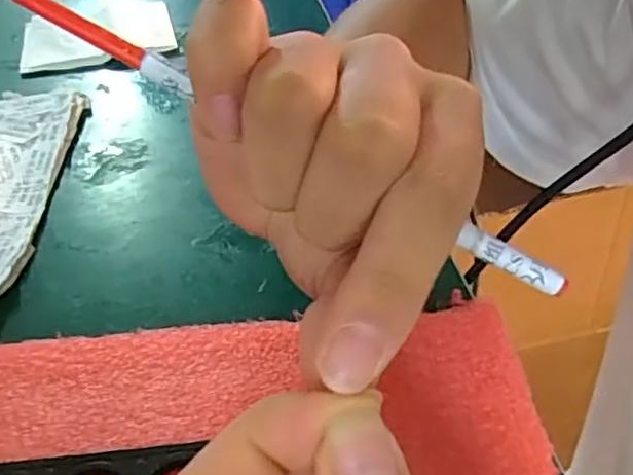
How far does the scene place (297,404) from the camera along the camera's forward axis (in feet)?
0.398

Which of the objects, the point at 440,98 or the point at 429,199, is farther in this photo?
the point at 440,98

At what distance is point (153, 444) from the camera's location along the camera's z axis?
0.683ft

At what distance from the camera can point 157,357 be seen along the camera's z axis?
23.2cm

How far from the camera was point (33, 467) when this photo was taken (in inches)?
7.76

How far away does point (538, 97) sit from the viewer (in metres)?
0.316

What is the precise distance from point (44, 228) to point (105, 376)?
4.07 inches

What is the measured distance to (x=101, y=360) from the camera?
0.231 m

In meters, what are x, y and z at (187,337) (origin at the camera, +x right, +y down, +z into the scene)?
(-0.049, 0.037, 0.238)

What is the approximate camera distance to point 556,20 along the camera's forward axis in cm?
29.5

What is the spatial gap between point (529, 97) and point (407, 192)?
213mm

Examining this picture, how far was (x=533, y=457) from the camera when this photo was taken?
0.204 metres

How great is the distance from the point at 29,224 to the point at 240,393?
0.144 meters

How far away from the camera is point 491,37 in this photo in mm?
320

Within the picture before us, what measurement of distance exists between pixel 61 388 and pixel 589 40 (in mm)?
255

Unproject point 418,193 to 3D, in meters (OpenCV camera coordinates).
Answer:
(0.020, -0.009, 0.132)

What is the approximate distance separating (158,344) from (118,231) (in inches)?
3.19

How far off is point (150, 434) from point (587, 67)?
0.773 ft

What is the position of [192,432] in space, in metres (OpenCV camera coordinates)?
(-0.041, 0.064, 0.211)
